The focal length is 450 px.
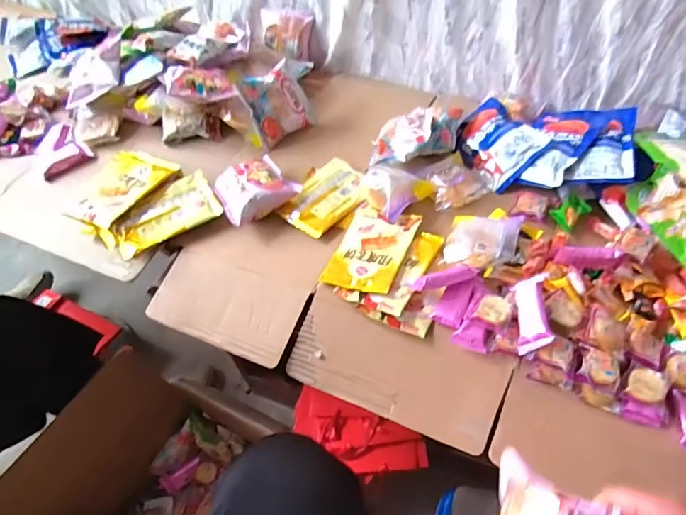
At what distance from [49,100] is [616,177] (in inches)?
40.75

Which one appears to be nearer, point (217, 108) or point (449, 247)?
point (449, 247)

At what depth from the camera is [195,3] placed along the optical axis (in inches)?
40.99

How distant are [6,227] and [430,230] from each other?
27.41 inches

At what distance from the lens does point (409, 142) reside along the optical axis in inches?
28.27

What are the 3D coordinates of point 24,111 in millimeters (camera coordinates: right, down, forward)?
(-581, -265, 897)

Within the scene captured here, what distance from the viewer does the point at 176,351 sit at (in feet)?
3.800

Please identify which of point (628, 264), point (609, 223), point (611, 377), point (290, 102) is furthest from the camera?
point (290, 102)

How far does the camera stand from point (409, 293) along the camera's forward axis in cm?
60.2

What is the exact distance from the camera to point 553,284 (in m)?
0.584

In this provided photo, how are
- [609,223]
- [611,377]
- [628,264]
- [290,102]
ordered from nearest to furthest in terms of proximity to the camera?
[611,377], [628,264], [609,223], [290,102]

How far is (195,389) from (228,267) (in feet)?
1.149

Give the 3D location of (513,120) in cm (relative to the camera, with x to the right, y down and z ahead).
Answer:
(29.9, -23.8, 78.6)

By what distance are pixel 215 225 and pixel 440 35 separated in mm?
528

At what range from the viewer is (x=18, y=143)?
881mm

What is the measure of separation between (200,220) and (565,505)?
0.600m

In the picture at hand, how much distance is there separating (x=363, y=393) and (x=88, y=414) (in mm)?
451

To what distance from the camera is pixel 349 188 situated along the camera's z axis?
744 millimetres

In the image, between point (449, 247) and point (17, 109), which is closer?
point (449, 247)

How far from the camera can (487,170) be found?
0.749 m

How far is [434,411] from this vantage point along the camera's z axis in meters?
0.550

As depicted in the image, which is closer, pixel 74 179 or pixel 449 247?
pixel 449 247

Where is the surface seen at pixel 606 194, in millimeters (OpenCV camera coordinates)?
(411, -98, 683)
